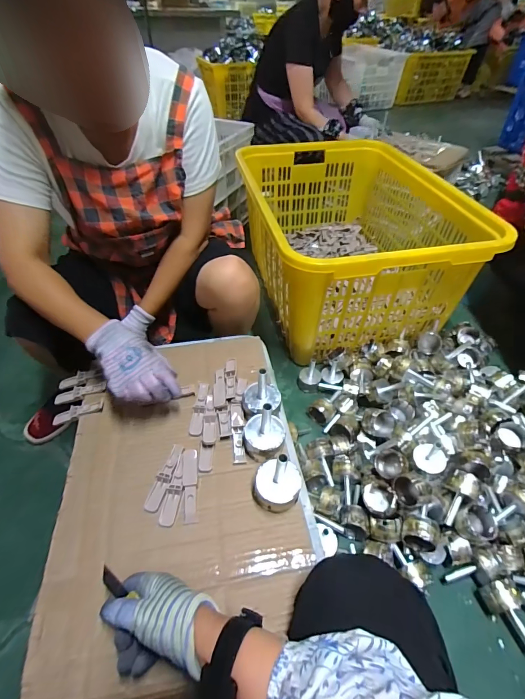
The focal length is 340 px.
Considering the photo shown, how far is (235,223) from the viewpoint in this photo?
0.901m

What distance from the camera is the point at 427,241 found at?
114.2 centimetres

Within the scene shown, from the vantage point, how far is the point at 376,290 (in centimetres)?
83.8

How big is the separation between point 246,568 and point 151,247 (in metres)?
0.588

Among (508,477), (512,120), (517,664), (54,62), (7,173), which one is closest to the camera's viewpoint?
(54,62)

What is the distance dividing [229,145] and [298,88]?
0.389 meters

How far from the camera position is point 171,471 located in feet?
1.665

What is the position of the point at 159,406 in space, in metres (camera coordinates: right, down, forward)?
(-0.179, 0.099, 0.595)

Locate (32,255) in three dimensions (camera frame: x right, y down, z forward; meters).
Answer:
(-0.370, -0.152, 0.555)

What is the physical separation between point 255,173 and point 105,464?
115.5 centimetres

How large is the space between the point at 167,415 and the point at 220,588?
0.271 metres

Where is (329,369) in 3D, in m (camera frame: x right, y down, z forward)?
(0.194, 0.058, 0.992)

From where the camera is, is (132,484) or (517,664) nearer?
(132,484)

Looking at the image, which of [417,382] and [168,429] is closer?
[168,429]

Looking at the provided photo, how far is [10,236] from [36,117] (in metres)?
0.185

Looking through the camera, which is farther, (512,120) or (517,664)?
(512,120)

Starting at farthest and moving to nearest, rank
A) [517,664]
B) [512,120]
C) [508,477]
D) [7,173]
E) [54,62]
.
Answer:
[512,120]
[508,477]
[517,664]
[7,173]
[54,62]

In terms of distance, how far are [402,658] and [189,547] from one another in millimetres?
264

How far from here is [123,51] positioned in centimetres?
50.8

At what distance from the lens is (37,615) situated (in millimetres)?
401

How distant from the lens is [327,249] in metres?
1.414

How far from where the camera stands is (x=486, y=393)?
82.8cm

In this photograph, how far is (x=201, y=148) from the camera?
0.635 meters
